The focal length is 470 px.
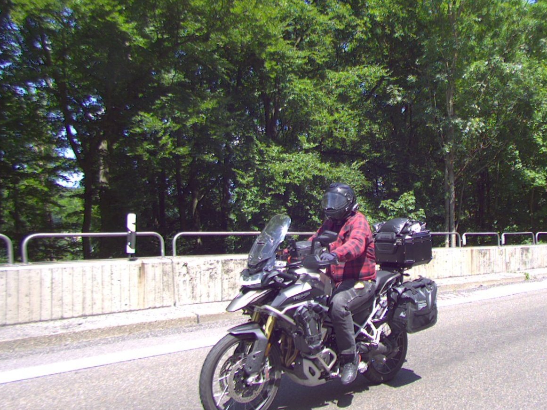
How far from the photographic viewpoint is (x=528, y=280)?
11496mm

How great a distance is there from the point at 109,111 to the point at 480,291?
10.6m

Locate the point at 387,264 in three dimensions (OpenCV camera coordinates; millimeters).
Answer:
(1013, 511, 4053)

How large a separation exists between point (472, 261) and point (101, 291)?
9266 mm

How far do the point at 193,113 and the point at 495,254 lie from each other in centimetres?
898

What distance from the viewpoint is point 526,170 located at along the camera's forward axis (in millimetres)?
20335

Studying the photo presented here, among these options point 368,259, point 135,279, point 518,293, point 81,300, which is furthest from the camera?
point 518,293

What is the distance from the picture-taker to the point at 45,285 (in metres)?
6.30

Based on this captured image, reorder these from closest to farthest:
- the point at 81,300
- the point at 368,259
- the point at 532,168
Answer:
the point at 368,259, the point at 81,300, the point at 532,168

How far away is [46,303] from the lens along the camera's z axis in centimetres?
628

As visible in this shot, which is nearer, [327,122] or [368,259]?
[368,259]

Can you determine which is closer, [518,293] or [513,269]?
[518,293]

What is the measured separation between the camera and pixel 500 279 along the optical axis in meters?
11.3

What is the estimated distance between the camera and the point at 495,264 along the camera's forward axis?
494 inches

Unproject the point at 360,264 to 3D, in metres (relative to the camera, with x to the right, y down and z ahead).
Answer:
(0.77, 0.50, 4.04)

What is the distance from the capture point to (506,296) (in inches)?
359

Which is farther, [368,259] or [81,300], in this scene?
[81,300]

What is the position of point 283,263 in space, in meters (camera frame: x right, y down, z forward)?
(0.09, 0.44, 3.62)

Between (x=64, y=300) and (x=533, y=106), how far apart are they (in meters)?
19.7

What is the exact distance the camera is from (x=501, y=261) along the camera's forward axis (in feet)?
41.8

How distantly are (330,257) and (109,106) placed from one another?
448 inches

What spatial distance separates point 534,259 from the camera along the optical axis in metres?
13.8

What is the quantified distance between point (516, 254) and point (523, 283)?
8.07 feet
